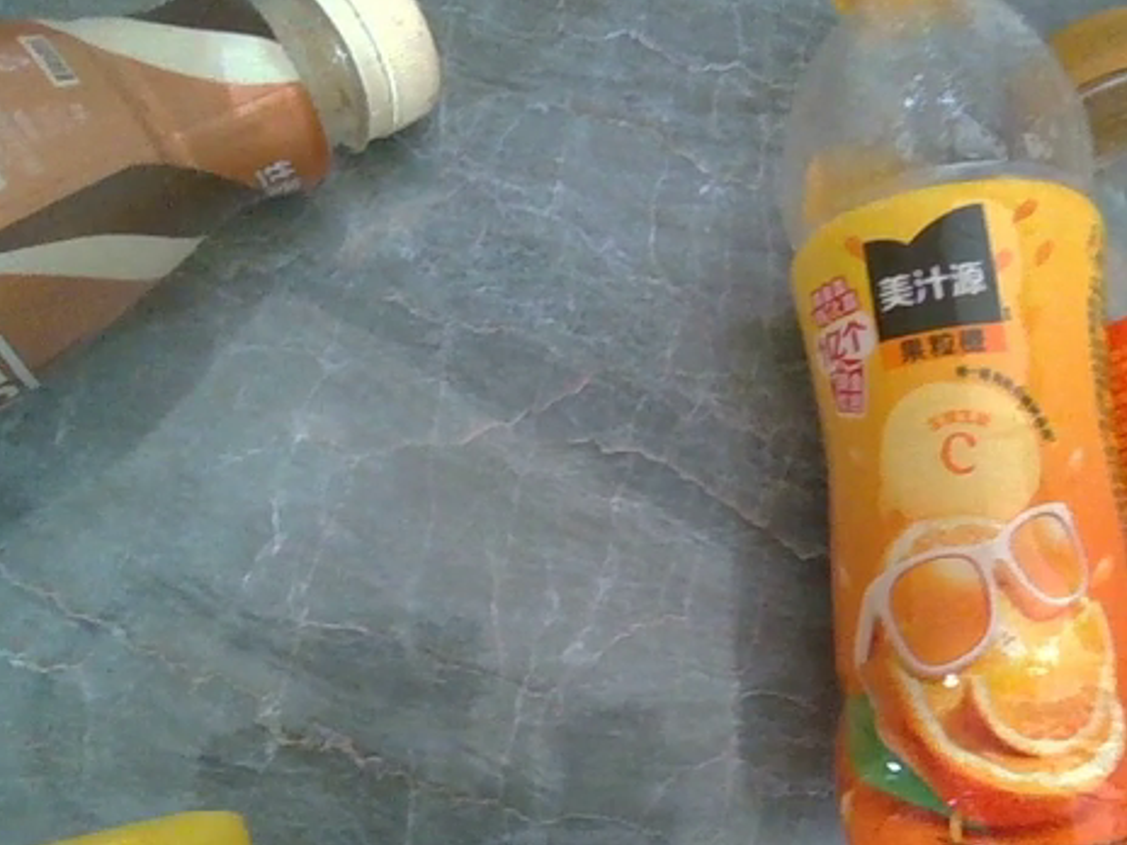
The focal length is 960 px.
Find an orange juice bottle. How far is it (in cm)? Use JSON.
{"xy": [1014, 753], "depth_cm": 15.4}
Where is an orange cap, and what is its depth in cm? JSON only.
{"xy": [1116, 42], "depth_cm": 21.4}
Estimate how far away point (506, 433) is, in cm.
19.8
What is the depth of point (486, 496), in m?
0.195
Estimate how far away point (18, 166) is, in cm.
13.5
